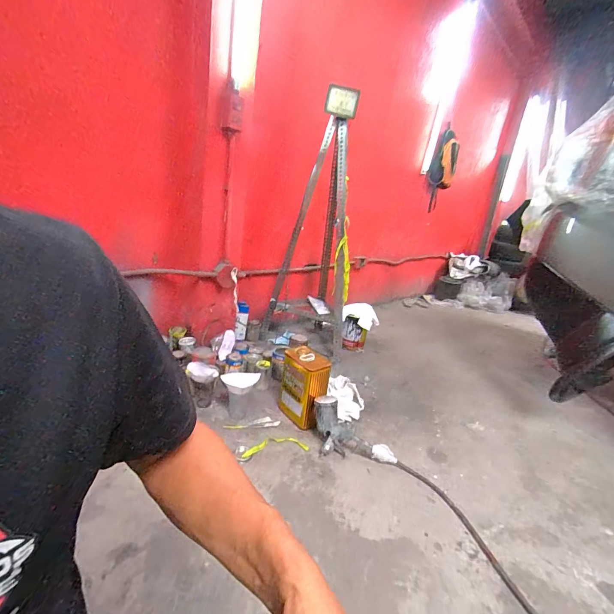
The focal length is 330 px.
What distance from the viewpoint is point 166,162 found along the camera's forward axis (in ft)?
4.049

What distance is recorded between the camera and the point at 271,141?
1.747m

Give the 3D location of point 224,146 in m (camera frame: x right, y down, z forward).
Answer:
(-0.322, -0.625, 1.287)

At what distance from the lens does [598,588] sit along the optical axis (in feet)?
2.482

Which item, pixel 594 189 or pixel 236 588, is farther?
pixel 594 189

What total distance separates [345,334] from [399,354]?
384 millimetres

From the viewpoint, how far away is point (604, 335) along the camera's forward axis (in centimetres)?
113.3

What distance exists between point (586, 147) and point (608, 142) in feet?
0.369

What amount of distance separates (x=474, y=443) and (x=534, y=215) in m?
1.028

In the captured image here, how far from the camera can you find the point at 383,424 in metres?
1.252

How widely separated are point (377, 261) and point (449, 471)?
5.908ft

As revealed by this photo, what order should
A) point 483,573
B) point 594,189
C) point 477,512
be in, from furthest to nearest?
1. point 594,189
2. point 477,512
3. point 483,573

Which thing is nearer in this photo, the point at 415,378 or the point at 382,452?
the point at 382,452

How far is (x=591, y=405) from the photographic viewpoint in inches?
57.51

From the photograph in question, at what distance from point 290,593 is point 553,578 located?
0.909 meters

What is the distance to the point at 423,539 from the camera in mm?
824

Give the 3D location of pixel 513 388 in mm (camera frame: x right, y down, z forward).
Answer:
(1051, 416, 1679)

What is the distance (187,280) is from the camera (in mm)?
1387

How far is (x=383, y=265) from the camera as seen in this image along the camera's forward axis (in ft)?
8.800

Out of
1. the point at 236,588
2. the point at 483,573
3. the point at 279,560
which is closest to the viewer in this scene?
the point at 279,560

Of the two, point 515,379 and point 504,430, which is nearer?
point 504,430

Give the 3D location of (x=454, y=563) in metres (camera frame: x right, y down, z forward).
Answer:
(0.347, 0.602, 0.775)

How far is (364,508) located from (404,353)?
1178mm
